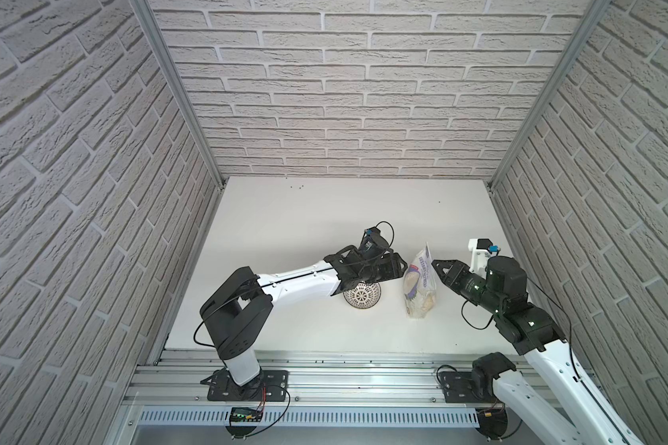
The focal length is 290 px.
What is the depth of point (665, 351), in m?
0.600
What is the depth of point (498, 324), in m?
0.561
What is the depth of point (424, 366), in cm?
80.9
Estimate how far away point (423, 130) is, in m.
1.069
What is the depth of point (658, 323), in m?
0.609
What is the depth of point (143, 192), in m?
0.786
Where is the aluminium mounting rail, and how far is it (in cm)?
(357, 386), 75.9 cm
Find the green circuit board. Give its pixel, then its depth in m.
(237, 414), 0.732 m
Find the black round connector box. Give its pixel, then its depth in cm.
(491, 420), 70.9 cm
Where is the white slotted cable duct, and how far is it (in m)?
(207, 417), 0.710 m
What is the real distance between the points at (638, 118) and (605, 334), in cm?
53.1
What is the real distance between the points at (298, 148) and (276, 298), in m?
0.767
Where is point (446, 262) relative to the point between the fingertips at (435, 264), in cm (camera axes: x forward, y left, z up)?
-4.8, -1.2, 1.4
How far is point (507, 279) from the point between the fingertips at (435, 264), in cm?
22.3
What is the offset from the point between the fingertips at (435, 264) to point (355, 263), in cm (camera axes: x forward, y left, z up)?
-9.3, 21.6, 1.9
